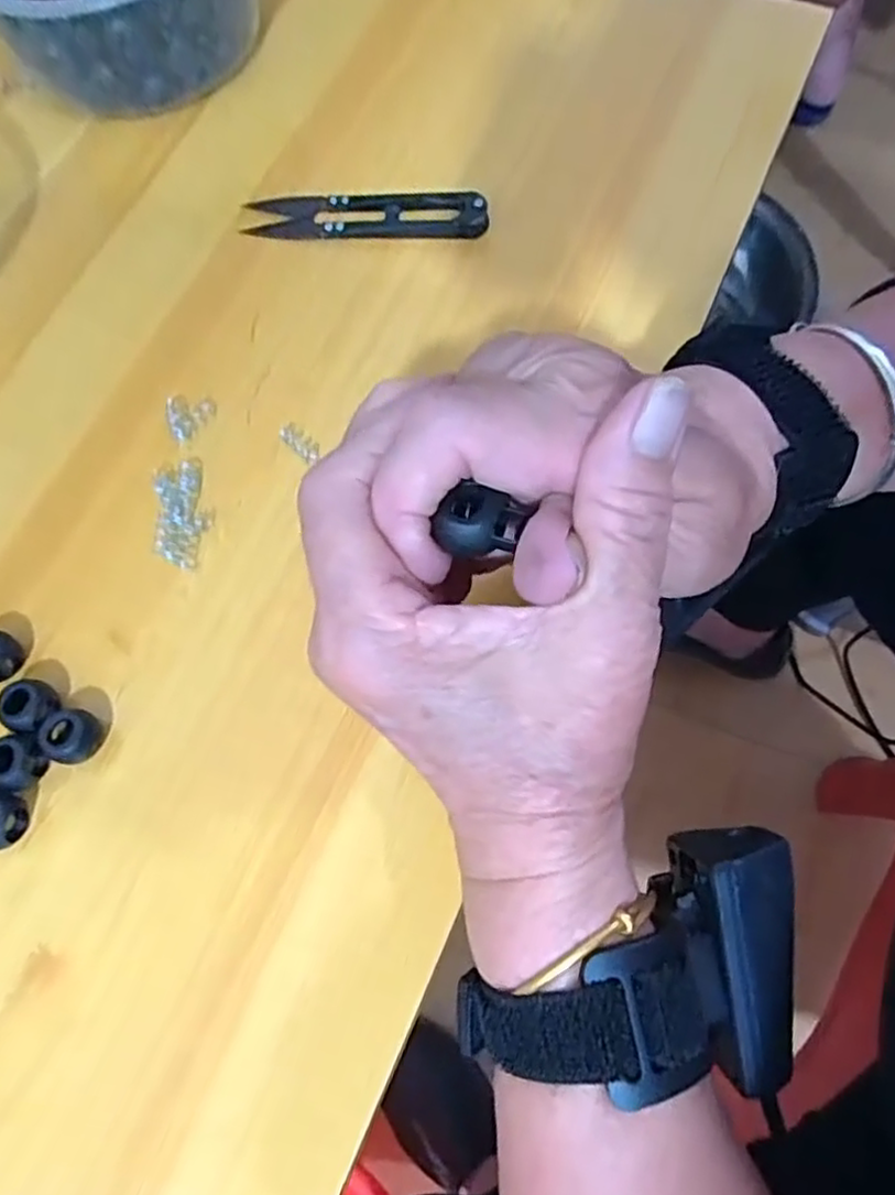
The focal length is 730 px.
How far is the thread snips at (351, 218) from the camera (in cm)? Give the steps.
Endpoints: (245, 215), (489, 215)
True size: about 10.0 cm
Size in pixels = 489 - 245 = 244 px
Depth = focal length * true size / size in pixels = 730 * 10.0 / 244 = 29.9 cm
